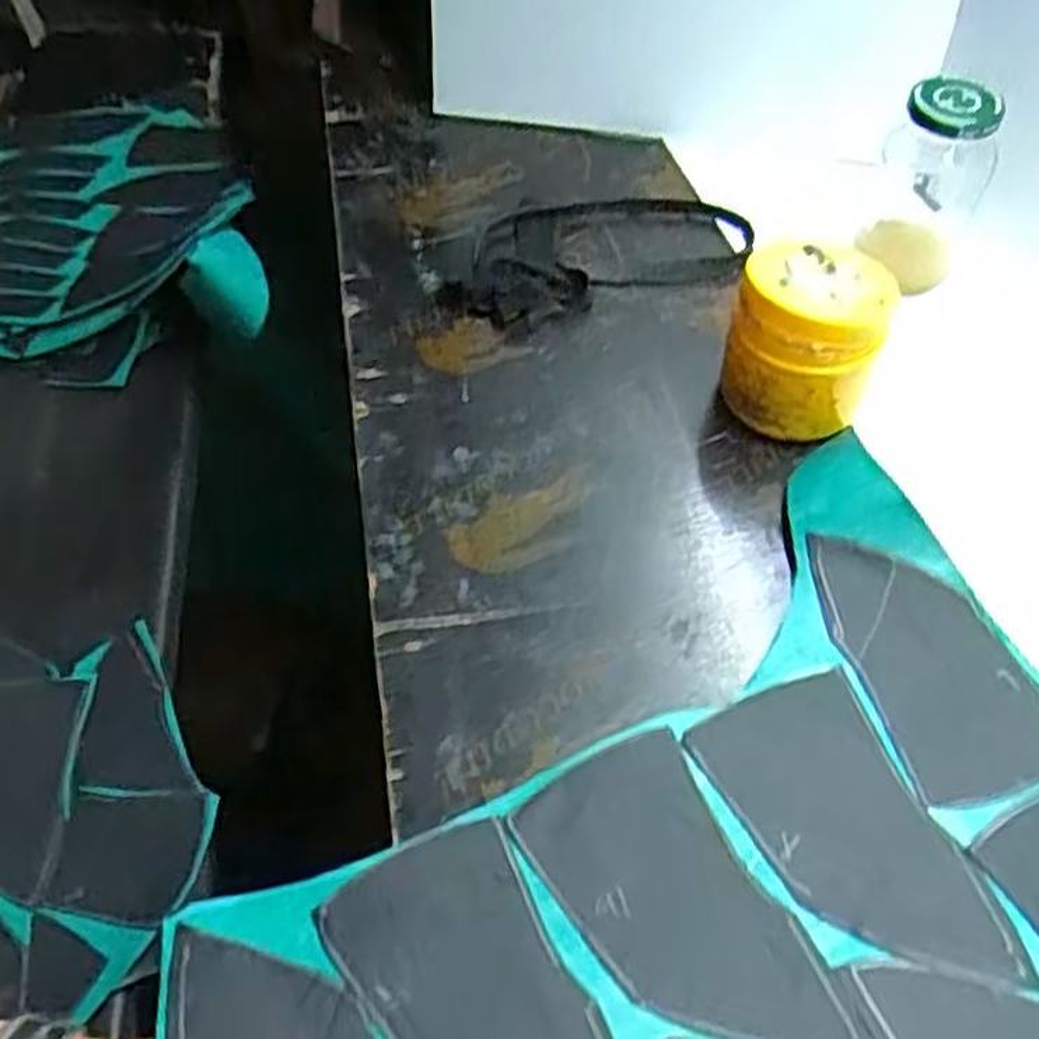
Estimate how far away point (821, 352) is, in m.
0.593
